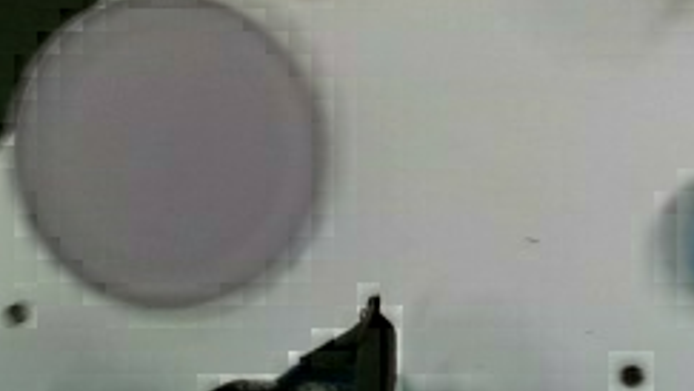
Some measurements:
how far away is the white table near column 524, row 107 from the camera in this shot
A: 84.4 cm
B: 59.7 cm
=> B
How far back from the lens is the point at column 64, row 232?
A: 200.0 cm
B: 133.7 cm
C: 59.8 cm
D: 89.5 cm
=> C
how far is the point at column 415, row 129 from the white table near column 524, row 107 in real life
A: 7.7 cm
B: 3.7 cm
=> A
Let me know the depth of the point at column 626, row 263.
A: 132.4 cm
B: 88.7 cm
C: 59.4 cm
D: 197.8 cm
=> C
